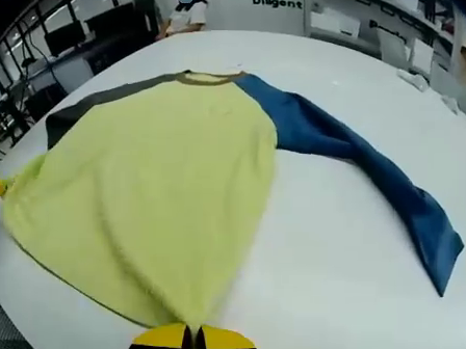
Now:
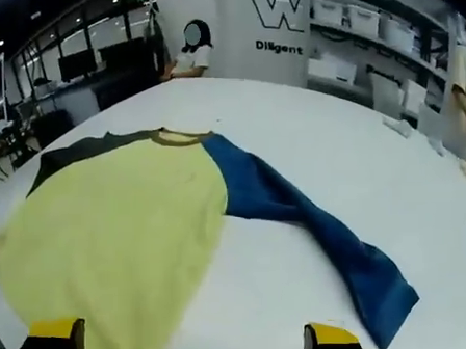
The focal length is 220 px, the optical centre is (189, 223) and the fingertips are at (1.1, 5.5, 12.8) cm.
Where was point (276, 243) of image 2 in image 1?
[333, 178]
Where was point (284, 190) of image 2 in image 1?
[335, 127]
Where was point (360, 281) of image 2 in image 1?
[417, 222]
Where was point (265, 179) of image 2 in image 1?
[312, 116]
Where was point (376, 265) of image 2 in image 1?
[429, 209]
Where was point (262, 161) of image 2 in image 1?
[305, 99]
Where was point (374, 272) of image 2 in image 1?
[428, 215]
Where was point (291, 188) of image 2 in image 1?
[342, 126]
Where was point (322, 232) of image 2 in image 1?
[379, 171]
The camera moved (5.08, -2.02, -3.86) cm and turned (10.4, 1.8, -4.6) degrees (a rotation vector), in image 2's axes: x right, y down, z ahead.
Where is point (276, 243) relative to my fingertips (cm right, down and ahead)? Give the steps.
Same point in image 1: (333, 178)
Lens distortion: too large to triangulate
Depth ≈ 23.5 cm
Right of the camera ≈ 9.8 cm
Down from the camera ≈ 2.3 cm
Offset = (right, down, depth) − fingertips = (9.8, 2.3, 23.5) − (1.1, 5.5, 12.8) = (8.7, -3.2, 10.7) cm
Between the fingers? no
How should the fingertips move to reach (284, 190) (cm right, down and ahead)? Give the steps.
Same point in image 1: (335, 127)
Lens distortion: too large to triangulate
Depth ≈ 27.1 cm
Right of the camera ≈ 12.6 cm
Down from the camera ≈ -4.4 cm
Offset = (right, down, depth) − fingertips = (12.6, -4.4, 27.1) − (1.1, 5.5, 12.8) = (11.5, -9.9, 14.3) cm
Between the fingers? no
